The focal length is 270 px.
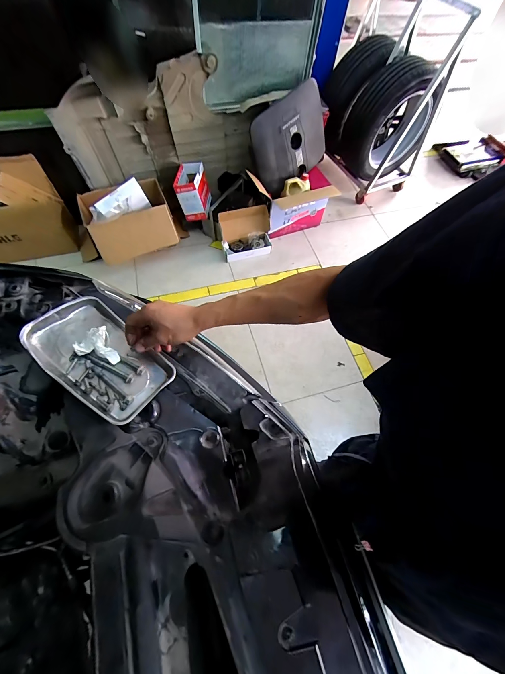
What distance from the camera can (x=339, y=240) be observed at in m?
2.00

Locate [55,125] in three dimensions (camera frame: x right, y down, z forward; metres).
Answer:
(-0.916, -0.980, 1.269)

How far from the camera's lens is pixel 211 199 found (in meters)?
1.88

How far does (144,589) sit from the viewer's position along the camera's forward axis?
14.32 inches

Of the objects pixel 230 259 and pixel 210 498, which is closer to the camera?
pixel 210 498

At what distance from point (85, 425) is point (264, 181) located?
1.78 metres

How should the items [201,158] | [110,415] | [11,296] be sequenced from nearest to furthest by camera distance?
[110,415]
[11,296]
[201,158]

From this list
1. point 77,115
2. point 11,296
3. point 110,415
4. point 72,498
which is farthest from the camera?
point 77,115

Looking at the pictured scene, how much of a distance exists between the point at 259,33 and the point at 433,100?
46.43 inches

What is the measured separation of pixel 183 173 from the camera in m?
1.72

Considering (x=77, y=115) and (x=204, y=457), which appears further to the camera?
(x=77, y=115)

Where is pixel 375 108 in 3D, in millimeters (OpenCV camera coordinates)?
(904, -1676, 2007)

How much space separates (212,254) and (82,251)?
31.40 inches

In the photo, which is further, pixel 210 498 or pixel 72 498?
pixel 210 498

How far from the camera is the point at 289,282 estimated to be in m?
0.42

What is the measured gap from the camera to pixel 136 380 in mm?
493

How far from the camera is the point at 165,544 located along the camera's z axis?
0.40 metres

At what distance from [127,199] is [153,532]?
4.978 feet

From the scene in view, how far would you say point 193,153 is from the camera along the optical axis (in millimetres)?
1635

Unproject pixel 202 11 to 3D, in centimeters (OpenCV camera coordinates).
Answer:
(-24.2, -158.8, 133.3)

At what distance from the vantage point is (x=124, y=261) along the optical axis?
1602 millimetres

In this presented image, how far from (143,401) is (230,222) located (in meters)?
1.50

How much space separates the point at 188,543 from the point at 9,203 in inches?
69.05
